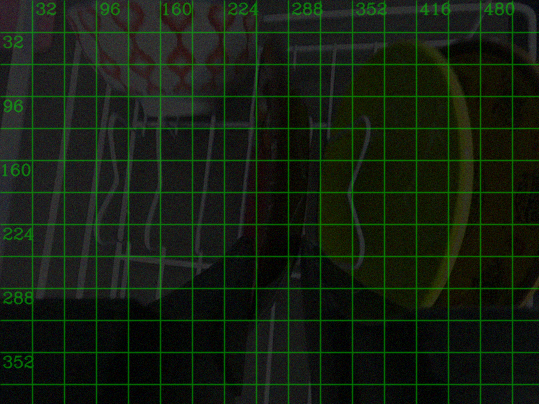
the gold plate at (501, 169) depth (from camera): 0.142 metres
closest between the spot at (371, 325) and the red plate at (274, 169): the spot at (371, 325)
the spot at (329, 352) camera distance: 0.062 metres
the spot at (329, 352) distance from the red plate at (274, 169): 0.082 metres
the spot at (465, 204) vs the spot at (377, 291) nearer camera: the spot at (465, 204)
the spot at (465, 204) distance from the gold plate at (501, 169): 0.050 metres
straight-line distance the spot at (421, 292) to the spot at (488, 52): 0.108 metres
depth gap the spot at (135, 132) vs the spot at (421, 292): 0.170 metres
